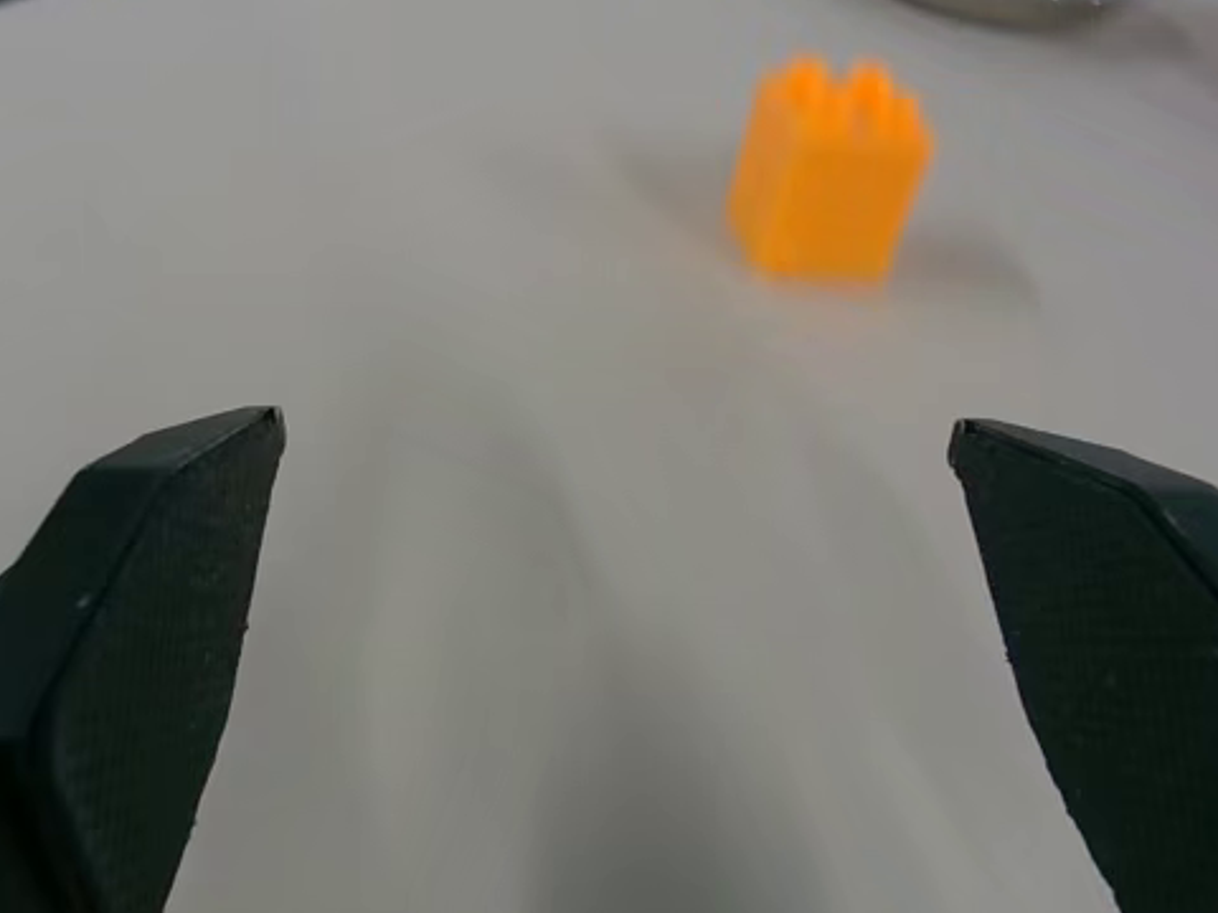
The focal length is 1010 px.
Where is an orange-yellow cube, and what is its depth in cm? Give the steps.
Pixel: (831, 171)
Endpoints: (803, 280), (855, 63)
Span in the image = sqrt((855 - 803)^2 + (280 - 63)^2) = 223 px
Real span ≈ 5.3 cm
Distance = focal length * real span / span in the image = 1010 * 5.3 / 223 = 24.0 cm
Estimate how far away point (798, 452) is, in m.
0.185
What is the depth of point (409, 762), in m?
0.126
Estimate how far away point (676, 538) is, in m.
0.164
